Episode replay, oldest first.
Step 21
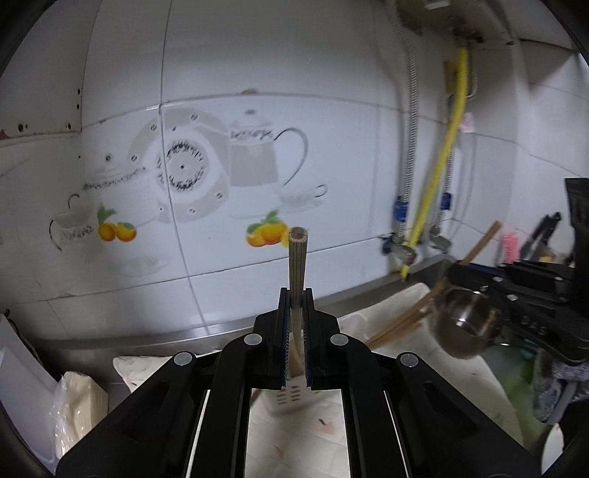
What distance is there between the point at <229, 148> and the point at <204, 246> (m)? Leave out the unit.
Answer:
0.144
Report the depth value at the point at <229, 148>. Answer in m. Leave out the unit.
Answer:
0.270
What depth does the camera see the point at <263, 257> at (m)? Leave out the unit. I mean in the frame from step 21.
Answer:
0.357
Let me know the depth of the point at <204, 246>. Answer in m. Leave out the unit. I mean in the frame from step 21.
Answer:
0.311
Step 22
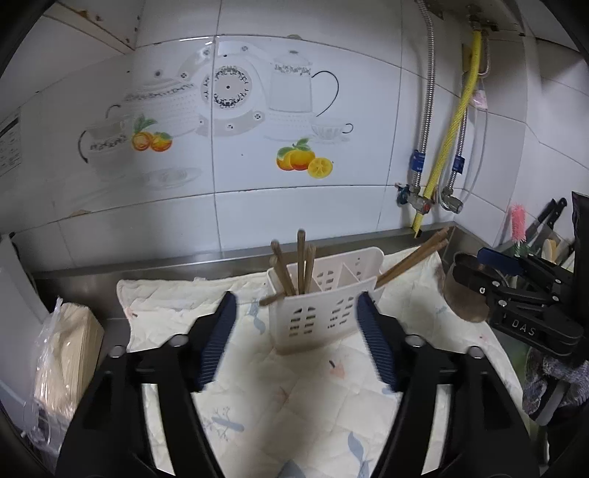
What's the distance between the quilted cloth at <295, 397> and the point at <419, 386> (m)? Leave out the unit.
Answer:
0.289
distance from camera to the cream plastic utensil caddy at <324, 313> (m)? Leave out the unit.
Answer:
0.307
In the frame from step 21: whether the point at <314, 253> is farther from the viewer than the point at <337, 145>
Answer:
yes
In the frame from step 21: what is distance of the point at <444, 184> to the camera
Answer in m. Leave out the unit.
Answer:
0.410
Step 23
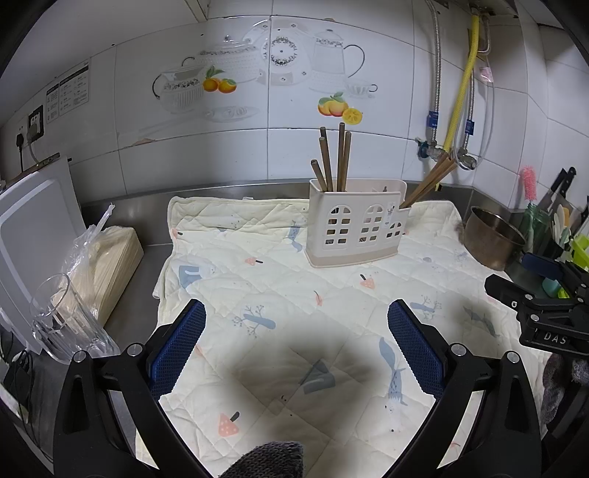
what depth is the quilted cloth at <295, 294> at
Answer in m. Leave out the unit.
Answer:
0.343
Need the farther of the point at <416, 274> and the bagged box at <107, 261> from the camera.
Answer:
point at <416, 274>
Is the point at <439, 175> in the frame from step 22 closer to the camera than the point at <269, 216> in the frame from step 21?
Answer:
no
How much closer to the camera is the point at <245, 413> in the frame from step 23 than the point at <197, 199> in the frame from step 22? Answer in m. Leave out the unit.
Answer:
0.150
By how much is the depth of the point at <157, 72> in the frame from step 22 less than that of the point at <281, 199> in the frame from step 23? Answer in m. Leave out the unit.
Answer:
0.237
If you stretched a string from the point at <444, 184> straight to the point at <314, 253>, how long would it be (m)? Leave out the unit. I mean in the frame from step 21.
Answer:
0.326
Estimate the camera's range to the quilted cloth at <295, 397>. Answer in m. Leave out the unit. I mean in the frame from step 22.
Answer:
0.273
